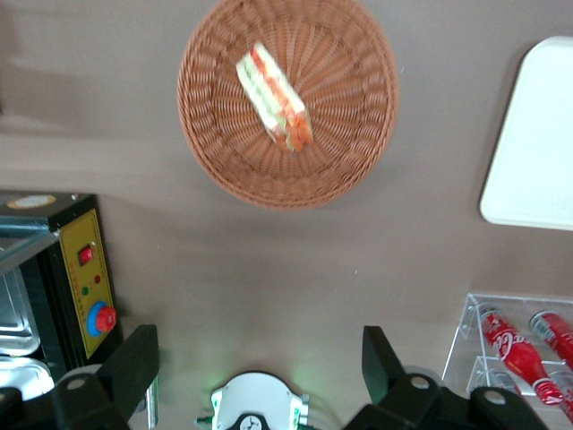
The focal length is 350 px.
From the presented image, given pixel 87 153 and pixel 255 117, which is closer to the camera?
pixel 255 117

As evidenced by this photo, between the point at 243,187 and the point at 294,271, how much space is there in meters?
0.19

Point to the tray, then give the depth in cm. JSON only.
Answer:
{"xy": [538, 152], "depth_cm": 51.8}

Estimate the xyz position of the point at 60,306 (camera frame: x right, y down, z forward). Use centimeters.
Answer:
(-33.0, 12.6, 49.8)

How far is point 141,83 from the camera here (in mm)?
513

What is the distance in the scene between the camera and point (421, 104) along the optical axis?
505 mm

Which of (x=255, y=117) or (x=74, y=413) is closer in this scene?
(x=74, y=413)

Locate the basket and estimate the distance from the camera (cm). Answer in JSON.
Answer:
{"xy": [225, 152], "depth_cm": 52.3}

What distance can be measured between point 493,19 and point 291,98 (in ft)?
1.00

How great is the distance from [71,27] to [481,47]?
0.57 metres

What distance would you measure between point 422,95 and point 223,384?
65.4 cm

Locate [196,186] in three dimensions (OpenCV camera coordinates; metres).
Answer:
(-0.151, -0.054, 0.567)

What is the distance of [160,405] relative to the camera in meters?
0.75

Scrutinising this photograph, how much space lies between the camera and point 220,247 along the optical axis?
605 millimetres

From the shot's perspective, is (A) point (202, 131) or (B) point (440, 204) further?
(B) point (440, 204)

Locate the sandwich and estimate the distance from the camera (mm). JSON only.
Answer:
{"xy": [273, 96], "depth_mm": 413}

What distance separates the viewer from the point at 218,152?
1.688ft

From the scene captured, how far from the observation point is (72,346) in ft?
1.72

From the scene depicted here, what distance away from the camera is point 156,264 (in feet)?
2.04

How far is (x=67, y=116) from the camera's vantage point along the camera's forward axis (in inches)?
21.04
